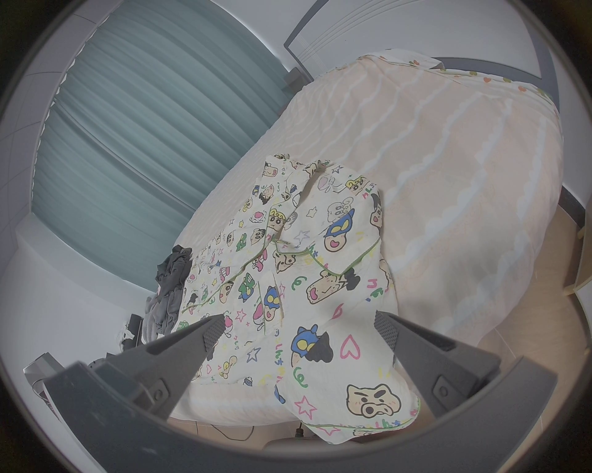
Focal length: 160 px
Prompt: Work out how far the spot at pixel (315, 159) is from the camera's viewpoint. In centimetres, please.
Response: Around 36.2 cm.

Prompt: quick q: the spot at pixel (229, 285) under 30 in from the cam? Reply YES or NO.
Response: YES

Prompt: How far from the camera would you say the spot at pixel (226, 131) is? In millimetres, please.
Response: 1269 mm.

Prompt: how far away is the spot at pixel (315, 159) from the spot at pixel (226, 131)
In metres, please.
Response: My estimate is 1.403 m.

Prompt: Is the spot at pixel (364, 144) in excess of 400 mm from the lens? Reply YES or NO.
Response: NO

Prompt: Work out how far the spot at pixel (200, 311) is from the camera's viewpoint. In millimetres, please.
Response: Somewhere near 351 mm.

